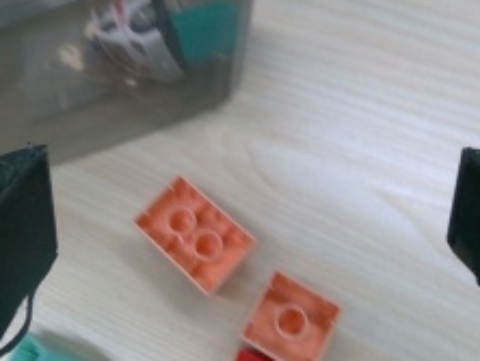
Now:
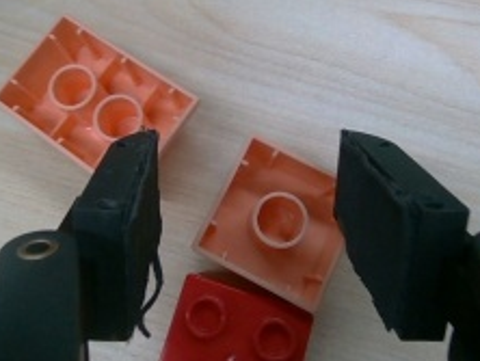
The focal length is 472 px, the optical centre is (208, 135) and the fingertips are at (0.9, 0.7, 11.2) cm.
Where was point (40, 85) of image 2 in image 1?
[159, 215]
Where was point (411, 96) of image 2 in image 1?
[389, 250]
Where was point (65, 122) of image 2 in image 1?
[174, 241]
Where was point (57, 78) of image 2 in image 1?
[172, 214]
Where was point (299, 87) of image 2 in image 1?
[318, 234]
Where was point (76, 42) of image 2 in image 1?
[185, 192]
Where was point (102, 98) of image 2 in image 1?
[197, 229]
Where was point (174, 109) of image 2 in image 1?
[240, 242]
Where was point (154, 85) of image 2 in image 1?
[231, 227]
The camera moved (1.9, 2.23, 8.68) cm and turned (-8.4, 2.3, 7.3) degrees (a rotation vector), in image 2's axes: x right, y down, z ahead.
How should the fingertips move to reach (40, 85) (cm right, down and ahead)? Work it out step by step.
In image 1: (159, 215)
Lens distortion: small
Without the rotation = (159, 215) rotated by (8.4, -2.3, -7.3) degrees = (147, 152)
Disparity in x = 147 - 40 = 107 px
Pixels from centre = 147 - 208 = -61 px
Depth = (focal length · move right - pixels from centre · move ahead) / disparity = (472 · 1.9 - (-61) · 8.68) / 107 = (896.8 - (-529.48)) / 107 = 1426.28 / 107 = 13.3 cm
Right of the camera = (x - centre x) · depth / focal length = (40 - 208) · 13.3 / 472 = -4.7 cm
Down from the camera = (y - centre y) · depth / focal length = (85 - 135) · 13.3 / 472 = -1.4 cm
Offset = (right, down, depth) - fingertips = (-4.7, -1.4, 13.3) - (0.9, 0.7, 11.2) = (-5.6, -2.1, 2.1) cm
If I closed now, would that point be between the fingertips? no
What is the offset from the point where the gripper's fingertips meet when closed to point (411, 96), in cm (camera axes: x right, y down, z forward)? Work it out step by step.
In image 1: (389, 250)
Lens distortion: small
Without the rotation = (389, 250) rotated by (8.4, -2.3, -7.3) degrees = (372, 156)
Disparity in y = 156 - 96 = 60 px
Pixels from centre = 156 - 135 = 21 px
Depth = (focal length · move down - pixels from centre · move ahead) / disparity = (472 · 2.23 - 21 · 8.68) / 60 = (1052.56 - 182.28) / 60 = 870.28 / 60 = 14.5 cm
Right of the camera = (x - centre x) · depth / focal length = (411 - 208) · 14.5 / 472 = 6.2 cm
Down from the camera = (y - centre y) · depth / focal length = (96 - 135) · 14.5 / 472 = -1.2 cm
Offset = (right, down, depth) - fingertips = (6.2, -1.2, 14.5) - (0.9, 0.7, 11.2) = (5.3, -1.9, 3.3) cm
If I closed now, would that point be between the fingertips? no
